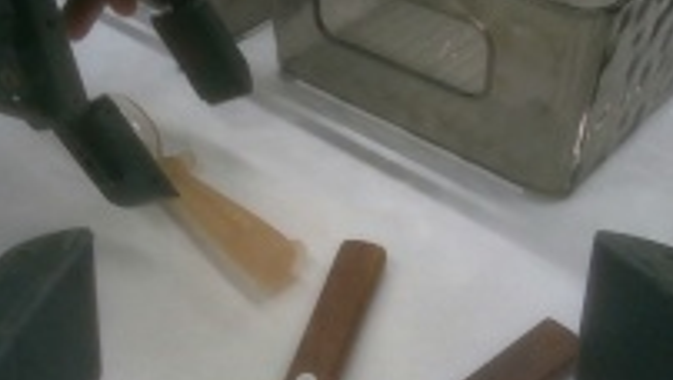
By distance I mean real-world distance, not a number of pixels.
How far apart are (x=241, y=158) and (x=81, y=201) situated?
67mm

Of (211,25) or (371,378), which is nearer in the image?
(371,378)

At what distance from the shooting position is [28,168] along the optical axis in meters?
0.301

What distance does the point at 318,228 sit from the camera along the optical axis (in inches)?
10.59

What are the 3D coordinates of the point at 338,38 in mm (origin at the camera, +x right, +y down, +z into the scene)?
(0, -63, 307)

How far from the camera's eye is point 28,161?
12.01 inches

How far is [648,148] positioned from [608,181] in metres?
0.027

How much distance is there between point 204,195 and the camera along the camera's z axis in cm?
27.9

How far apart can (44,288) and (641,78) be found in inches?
9.79

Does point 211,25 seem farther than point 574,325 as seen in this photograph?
Yes

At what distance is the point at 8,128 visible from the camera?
324mm

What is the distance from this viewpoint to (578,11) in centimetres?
22.7

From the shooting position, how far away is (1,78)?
0.645 feet

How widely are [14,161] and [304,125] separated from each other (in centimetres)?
12.7

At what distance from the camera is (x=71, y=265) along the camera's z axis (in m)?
0.086

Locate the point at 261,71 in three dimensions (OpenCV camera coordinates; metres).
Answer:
(-0.037, -0.057, 0.350)
